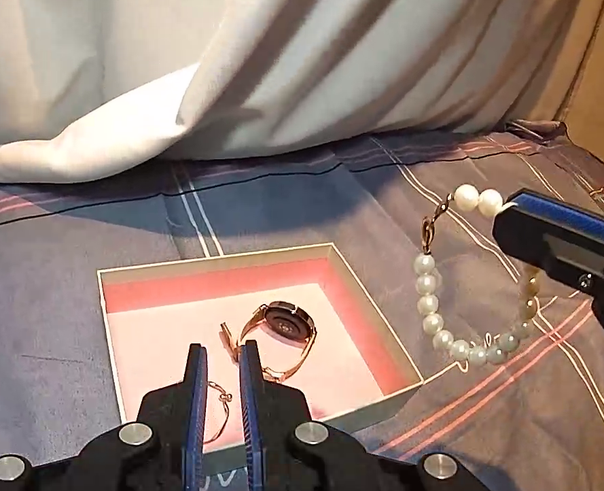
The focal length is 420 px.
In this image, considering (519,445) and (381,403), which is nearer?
(381,403)

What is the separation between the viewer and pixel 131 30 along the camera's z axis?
1.042 feet

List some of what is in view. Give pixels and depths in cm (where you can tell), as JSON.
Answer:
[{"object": "thin bangle", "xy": [221, 404]}, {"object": "rose-gold watch", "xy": [289, 322], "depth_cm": 31.6}, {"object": "open box", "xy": [361, 298], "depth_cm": 33.7}, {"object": "pearl bracelet", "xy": [436, 329]}]

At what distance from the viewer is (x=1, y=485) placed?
5.2 centimetres

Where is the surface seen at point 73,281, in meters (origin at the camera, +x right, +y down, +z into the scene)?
(-0.193, 0.031, 0.316)

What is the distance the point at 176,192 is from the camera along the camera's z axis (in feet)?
1.429

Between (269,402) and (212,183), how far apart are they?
1.284 feet

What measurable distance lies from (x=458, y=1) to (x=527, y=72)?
0.448 m

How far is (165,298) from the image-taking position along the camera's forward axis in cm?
32.2

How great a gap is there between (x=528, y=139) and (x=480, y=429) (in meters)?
0.721

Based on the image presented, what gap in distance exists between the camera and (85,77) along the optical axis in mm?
387

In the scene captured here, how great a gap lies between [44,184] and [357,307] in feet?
1.144

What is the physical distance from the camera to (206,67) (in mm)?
274

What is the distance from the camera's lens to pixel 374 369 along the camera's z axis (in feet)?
1.070

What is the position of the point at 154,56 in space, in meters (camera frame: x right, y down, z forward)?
(-0.129, -0.175, 0.338)

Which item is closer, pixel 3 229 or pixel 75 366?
pixel 75 366

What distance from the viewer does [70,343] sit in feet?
0.897

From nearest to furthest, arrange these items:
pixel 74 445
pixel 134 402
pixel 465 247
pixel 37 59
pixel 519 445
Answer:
pixel 74 445 < pixel 134 402 < pixel 519 445 < pixel 37 59 < pixel 465 247
